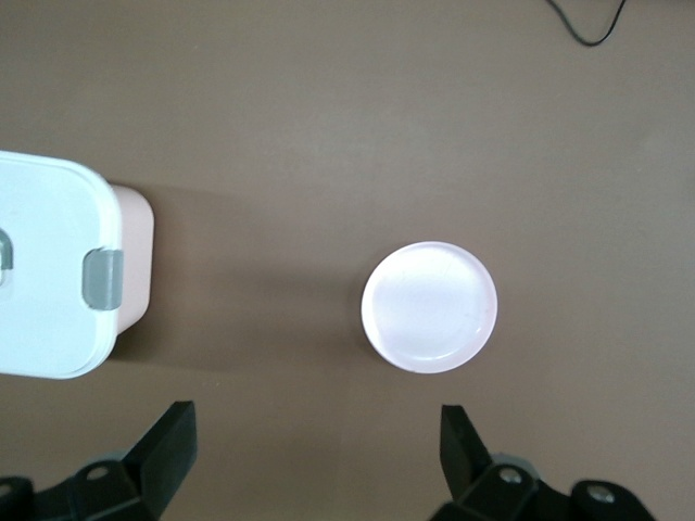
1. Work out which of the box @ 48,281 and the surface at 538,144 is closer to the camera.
The box @ 48,281 sits closer.
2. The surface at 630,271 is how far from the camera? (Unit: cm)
58.7 cm or so.
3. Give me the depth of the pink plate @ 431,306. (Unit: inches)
Its depth is about 23.4 in.
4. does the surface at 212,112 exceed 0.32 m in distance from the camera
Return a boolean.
True
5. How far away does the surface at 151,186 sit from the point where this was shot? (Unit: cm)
Estimated at 58.4 cm.
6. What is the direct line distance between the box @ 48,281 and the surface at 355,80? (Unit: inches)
Best guess: 17.3 in.
